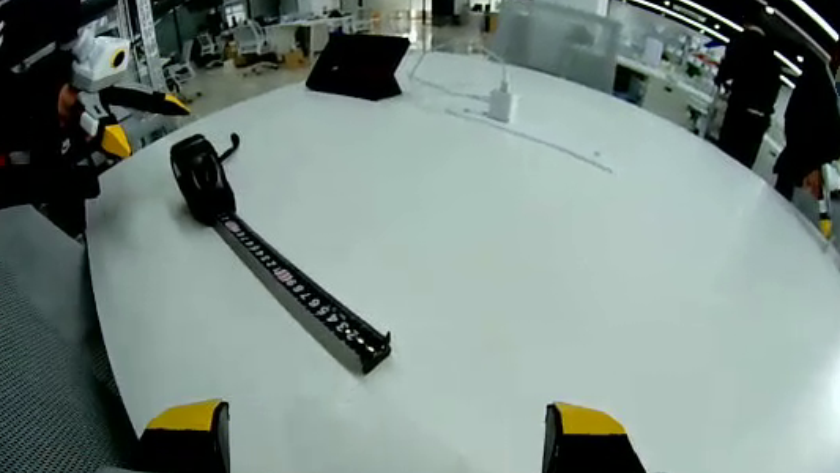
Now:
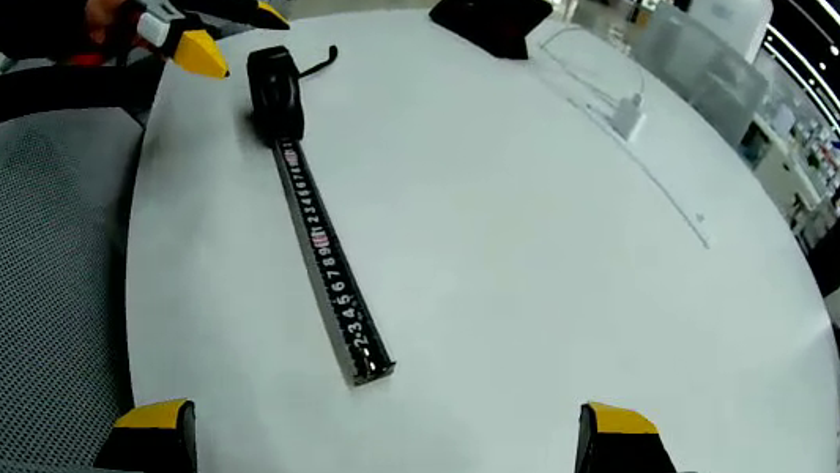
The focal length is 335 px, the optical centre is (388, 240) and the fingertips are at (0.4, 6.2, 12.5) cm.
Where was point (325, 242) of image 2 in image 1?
[288, 276]
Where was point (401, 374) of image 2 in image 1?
[399, 350]
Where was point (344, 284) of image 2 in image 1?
[318, 299]
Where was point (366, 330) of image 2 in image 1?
[353, 324]
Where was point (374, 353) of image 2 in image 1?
[368, 339]
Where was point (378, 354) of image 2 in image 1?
[372, 338]
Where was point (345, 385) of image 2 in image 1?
[352, 375]
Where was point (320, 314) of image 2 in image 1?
[307, 331]
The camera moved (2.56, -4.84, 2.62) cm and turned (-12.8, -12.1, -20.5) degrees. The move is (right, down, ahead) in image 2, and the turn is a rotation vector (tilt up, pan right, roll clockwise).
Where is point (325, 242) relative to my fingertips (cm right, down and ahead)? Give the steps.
Same point in image 1: (288, 276)
Lens distortion: small
Without the rotation = (288, 276) rotated by (12.8, 12.1, 20.5) degrees = (367, 178)
Parallax in y = 178 - 242 = -64 px
Pixels from centre = 178 - 240 = -62 px
Depth = (focal length * move down - pixels from centre * move ahead) / parallax = (335 * (-4.84) - (-62) * 2.62) / (-64) = (-1621.4 - (-162.44)) / (-64) = -1458.96 / (-64) = 22.8 cm
Right of the camera = (x - centre x) * depth / focal length = (325 - 388) * 22.8 / 335 = -4.3 cm
Down from the camera = (y - centre y) * depth / focal length = (242 - 240) * 22.8 / 335 = 0.1 cm
From the fingertips = (right, down, depth) - fingertips = (-4.3, 0.1, 22.8) - (0.4, 6.2, 12.5) = (-4.7, -6.1, 10.3) cm
If I closed now, would that point be between the fingertips? no
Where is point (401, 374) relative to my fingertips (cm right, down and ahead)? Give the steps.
Same point in image 1: (399, 350)
Lens distortion: small
Without the rotation = (399, 350) rotated by (12.8, 12.1, 20.5) degrees = (442, 283)
Parallax in y = 283 - 374 = -91 px
Pixels from centre = 283 - 240 = 43 px
Depth = (focal length * move down - pixels from centre * move ahead) / parallax = (335 * (-4.84) - 43 * 2.62) / (-91) = (-1621.4 - 112.66) / (-91) = -1734.06 / (-91) = 19.1 cm
Right of the camera: about 0.8 cm
Down from the camera: about 8.0 cm
From the fingertips = (right, down, depth) - fingertips = (0.8, 8.0, 19.1) - (0.4, 6.2, 12.5) = (0.4, 1.8, 6.6) cm
If I closed now, would that point be between the fingertips? no
